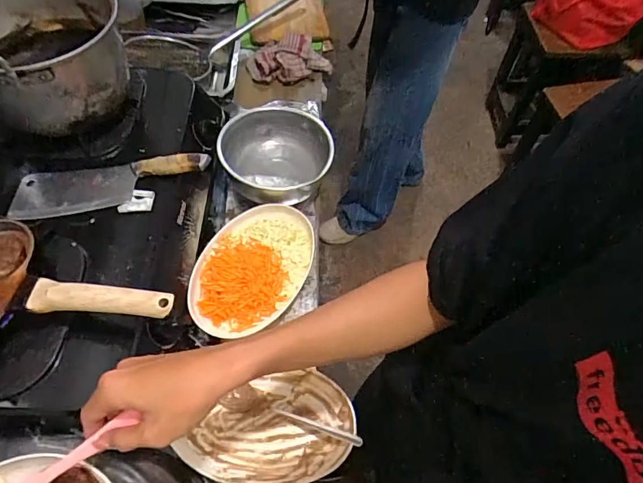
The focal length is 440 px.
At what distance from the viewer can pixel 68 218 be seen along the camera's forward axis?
1.962 feet

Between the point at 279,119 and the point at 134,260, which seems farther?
the point at 279,119

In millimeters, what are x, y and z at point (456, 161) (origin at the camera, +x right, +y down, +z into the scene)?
(532, -316, 1720)

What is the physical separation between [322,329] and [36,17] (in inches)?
25.72

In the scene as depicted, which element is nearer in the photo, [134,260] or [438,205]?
[134,260]

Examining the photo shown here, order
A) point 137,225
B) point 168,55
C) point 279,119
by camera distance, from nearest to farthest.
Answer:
point 137,225 → point 279,119 → point 168,55

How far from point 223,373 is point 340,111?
1730 millimetres

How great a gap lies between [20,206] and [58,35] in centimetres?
27.4

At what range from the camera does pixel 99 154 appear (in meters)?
0.685

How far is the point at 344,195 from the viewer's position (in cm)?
149.9

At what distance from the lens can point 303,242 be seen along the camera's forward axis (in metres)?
0.692

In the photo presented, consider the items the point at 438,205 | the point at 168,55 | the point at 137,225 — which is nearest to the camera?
the point at 137,225

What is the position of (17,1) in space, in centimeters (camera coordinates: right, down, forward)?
(-44.0, -34.7, 63.2)

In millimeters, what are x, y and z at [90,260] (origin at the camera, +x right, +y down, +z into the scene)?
(-298, 24, 562)

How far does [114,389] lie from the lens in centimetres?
33.3

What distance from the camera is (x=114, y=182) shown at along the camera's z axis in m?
0.630

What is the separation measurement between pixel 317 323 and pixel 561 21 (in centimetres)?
147.4

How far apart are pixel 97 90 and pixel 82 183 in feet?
0.437

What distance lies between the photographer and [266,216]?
0.704 metres

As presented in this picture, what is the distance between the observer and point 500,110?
1.768m

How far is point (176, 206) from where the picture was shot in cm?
65.5

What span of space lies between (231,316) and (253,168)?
279mm

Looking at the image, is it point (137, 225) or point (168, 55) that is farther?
point (168, 55)
